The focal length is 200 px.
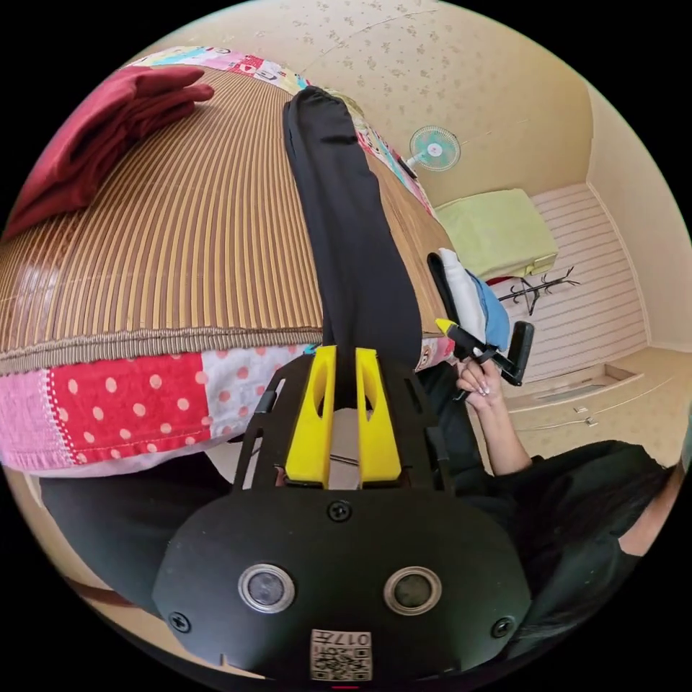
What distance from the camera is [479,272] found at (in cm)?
163.9

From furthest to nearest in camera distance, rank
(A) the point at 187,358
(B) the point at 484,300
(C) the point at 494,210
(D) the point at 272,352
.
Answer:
(C) the point at 494,210 > (B) the point at 484,300 > (D) the point at 272,352 > (A) the point at 187,358

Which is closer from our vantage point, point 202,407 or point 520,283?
point 202,407

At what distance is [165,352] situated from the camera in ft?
0.32

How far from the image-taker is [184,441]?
0.12 metres

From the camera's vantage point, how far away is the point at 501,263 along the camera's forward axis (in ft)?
4.95

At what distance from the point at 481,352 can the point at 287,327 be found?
347 millimetres

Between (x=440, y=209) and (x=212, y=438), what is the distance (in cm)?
246.7

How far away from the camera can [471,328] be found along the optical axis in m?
0.54

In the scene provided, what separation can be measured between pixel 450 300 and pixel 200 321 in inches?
24.38

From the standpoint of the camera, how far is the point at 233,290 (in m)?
0.14

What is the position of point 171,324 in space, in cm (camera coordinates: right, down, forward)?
(-11.7, -1.9, 10.4)

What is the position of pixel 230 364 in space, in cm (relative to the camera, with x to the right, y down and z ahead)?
(-8.7, 0.7, 13.4)

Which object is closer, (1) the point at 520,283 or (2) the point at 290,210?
(2) the point at 290,210

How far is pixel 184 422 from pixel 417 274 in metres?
0.52

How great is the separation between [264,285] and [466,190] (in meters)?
2.35

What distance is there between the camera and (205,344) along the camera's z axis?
4.69 inches

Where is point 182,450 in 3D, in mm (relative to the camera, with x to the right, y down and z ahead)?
(-129, 74, 116)

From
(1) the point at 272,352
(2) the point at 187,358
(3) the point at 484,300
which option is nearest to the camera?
(2) the point at 187,358

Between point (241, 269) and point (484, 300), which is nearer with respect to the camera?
point (241, 269)

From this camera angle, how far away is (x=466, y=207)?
154.4cm

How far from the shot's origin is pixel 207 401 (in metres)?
0.12

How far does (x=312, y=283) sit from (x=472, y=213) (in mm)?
2266
